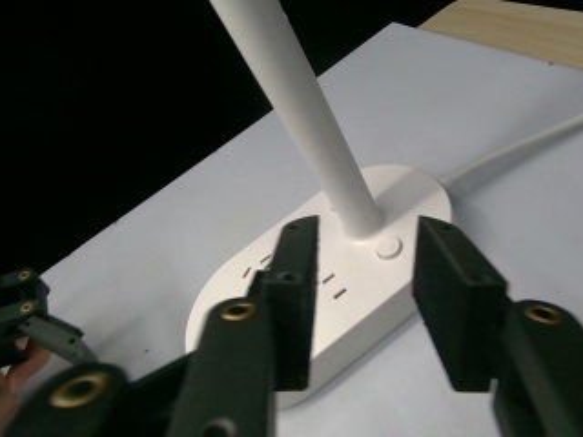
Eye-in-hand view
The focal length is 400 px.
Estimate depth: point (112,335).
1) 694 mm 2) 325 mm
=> 2
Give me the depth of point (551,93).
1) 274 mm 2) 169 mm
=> 1
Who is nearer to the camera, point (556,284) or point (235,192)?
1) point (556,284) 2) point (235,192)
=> 1
